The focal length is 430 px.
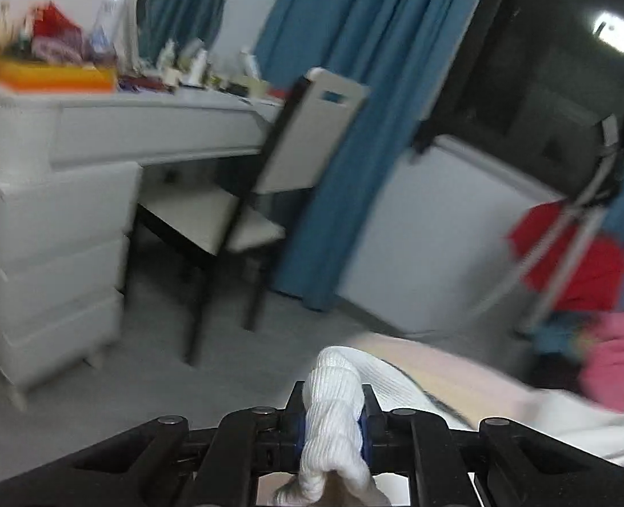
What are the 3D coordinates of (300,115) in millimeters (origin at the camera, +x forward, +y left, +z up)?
(990, 30, 333)

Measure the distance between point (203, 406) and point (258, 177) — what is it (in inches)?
24.45

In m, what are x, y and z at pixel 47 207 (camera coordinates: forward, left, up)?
(0.702, 0.508, 0.096)

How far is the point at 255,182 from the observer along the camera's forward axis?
1.03m

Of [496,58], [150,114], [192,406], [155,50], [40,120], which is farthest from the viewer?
[496,58]

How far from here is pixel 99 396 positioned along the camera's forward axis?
0.97 meters

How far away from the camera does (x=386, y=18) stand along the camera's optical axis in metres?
1.45

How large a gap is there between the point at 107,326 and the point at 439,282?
1216 millimetres

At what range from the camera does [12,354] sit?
741 mm

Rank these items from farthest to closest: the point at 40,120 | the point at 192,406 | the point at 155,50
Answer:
the point at 155,50 → the point at 192,406 → the point at 40,120

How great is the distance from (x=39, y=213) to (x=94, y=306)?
1.049 ft

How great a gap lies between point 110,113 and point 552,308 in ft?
4.24

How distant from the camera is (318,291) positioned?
171.3 centimetres

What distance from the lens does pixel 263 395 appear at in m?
1.20

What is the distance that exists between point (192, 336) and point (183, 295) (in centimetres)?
34.3

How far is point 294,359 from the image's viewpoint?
1401 mm

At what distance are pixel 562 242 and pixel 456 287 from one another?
0.58 meters

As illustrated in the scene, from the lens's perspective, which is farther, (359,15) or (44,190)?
(359,15)

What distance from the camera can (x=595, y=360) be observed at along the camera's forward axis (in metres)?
1.07

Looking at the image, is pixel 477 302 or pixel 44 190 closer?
pixel 44 190

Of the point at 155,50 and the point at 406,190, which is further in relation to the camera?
the point at 406,190

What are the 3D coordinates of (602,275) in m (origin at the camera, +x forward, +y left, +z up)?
(1.052, -0.856, -0.051)

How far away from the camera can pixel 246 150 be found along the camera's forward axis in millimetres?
1226
